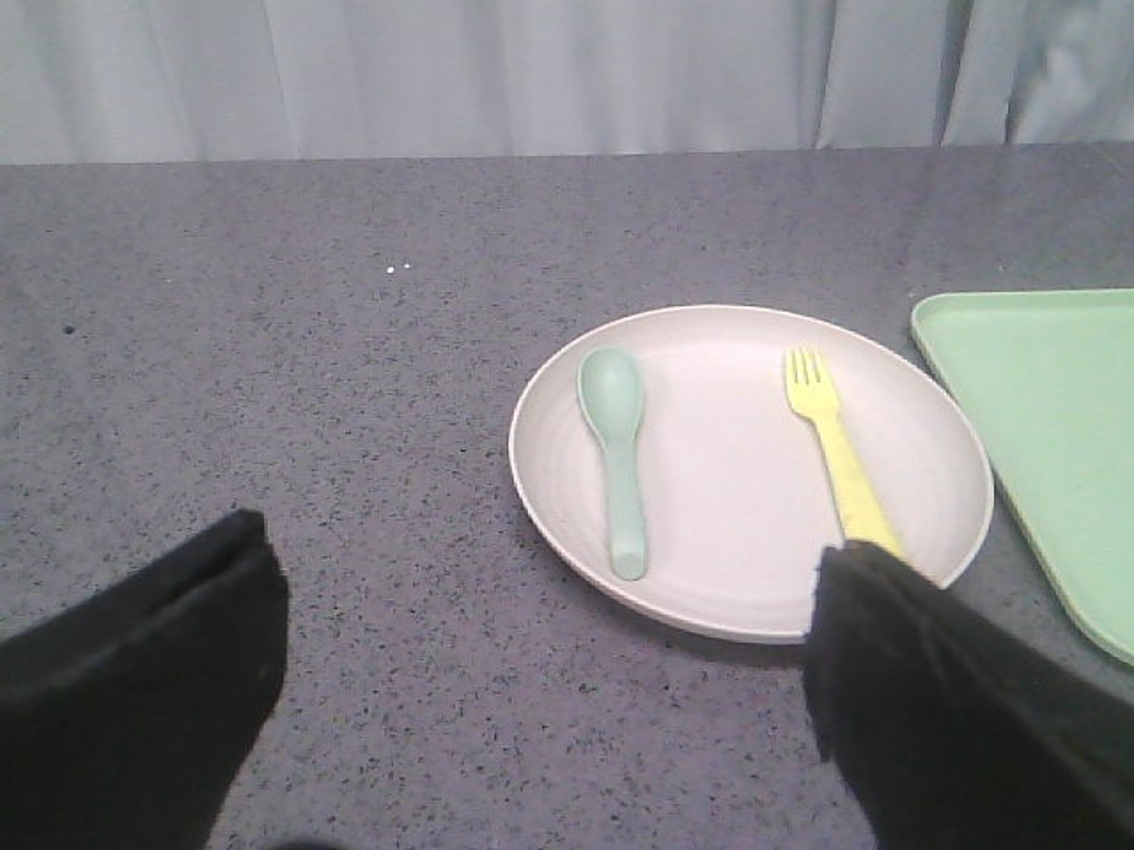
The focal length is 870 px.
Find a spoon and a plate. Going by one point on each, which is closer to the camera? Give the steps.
Spoon: at (608, 370), depth ≈ 47.3 cm
Plate: at (737, 505), depth ≈ 42.3 cm
Depths: 42.3 < 47.3
Answer: plate
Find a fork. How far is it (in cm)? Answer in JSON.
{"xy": [812, 397], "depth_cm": 47.1}
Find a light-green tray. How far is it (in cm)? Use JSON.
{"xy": [1037, 363], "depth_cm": 50.3}
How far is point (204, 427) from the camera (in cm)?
47.7
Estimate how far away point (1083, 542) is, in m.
0.400
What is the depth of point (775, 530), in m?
0.411
